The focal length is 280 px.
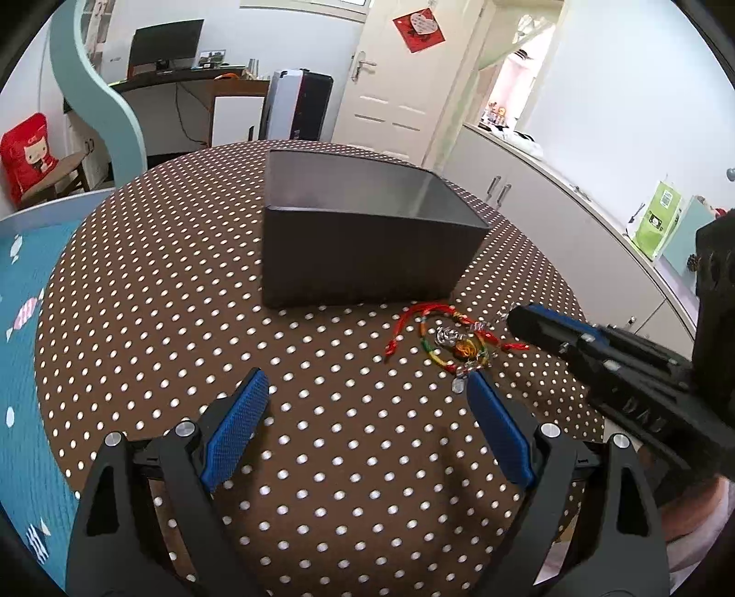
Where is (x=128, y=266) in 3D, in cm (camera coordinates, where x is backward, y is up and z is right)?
(-15.2, 2.2, -17.6)

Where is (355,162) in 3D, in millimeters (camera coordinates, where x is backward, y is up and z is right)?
(-207, 107, -10)

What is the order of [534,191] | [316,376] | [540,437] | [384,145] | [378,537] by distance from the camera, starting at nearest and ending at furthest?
1. [540,437]
2. [378,537]
3. [316,376]
4. [534,191]
5. [384,145]

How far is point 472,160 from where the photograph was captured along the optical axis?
1.13 m

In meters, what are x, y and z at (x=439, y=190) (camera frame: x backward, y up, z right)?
(-0.225, 0.091, 0.062)

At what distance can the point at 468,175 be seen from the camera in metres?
1.17

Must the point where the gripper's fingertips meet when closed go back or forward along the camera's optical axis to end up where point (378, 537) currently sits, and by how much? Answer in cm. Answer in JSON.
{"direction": "back", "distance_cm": 3.9}

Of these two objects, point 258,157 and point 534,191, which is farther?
point 534,191

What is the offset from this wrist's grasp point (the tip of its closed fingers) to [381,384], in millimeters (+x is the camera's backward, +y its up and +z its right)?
(-22, -14, 8)

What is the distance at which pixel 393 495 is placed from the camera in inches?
4.27

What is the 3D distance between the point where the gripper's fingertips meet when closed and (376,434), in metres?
0.04

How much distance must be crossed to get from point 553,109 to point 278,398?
179.7cm

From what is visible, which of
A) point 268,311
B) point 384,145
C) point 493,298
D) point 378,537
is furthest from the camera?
point 384,145

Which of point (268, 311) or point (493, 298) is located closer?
point (268, 311)

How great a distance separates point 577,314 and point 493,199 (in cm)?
93.9

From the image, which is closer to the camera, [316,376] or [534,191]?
[316,376]

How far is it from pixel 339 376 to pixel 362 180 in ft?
0.52

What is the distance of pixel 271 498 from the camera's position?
0.09 meters

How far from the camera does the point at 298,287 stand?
164 millimetres

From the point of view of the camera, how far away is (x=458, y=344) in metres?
0.19

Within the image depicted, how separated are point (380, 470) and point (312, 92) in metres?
1.76

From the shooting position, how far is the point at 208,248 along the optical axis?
0.621ft

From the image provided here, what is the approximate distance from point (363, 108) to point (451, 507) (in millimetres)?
2264

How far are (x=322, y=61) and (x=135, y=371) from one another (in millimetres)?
2207

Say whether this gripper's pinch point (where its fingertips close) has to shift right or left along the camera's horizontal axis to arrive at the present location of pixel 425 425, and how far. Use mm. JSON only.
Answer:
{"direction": "right", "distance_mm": 32}

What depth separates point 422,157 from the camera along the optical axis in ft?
7.35

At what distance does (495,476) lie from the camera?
12.3 cm
